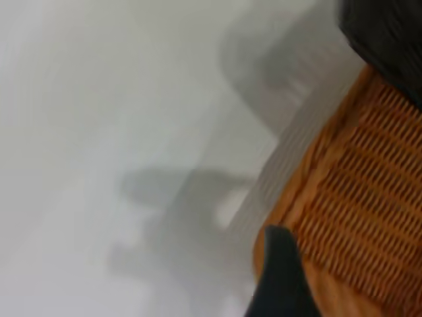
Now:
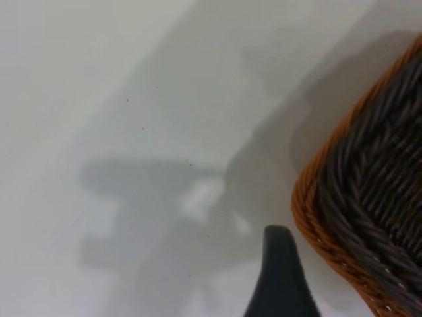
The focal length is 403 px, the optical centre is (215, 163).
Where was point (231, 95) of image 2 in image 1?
[189, 144]
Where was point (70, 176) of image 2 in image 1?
[35, 252]
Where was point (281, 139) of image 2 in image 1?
[248, 180]
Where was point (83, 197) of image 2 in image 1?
[51, 272]
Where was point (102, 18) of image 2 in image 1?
[48, 87]
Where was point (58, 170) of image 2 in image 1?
[23, 248]
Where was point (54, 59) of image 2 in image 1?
[5, 137]
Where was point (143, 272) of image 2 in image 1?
out of view
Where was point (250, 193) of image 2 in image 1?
[223, 241]
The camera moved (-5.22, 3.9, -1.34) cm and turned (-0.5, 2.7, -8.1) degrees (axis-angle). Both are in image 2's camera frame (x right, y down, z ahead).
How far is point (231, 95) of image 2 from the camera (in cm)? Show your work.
In image 1: (189, 144)
Lens distortion: small
With the camera's turn undone = (189, 144) rotated by (0.5, -2.7, 8.1) degrees = (173, 136)
Disparity in x = 173 - 231 = -58 px
Pixels from centre = 173 - 215 = -42 px
Depth = (focal length · move right - pixels from centre · move ahead) / disparity = (403 · (-5.22) - (-42) · (-1.34)) / (-58) = (-2103.66 - 56.28) / (-58) = -2159.94 / (-58) = 37.2 cm
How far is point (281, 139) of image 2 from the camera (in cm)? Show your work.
In image 1: (248, 180)
Lens distortion: small
With the camera's turn undone = (248, 180) rotated by (0.5, -2.7, 8.1) degrees = (227, 180)
Disparity in x = 227 - 281 = -54 px
Pixels from centre = 227 - 215 = 12 px
Depth = (focal length · move right - pixels from centre · move ahead) / disparity = (403 · (-5.22) - 12 · (-1.34)) / (-54) = (-2103.66 - (-16.08)) / (-54) = -2087.58 / (-54) = 38.7 cm
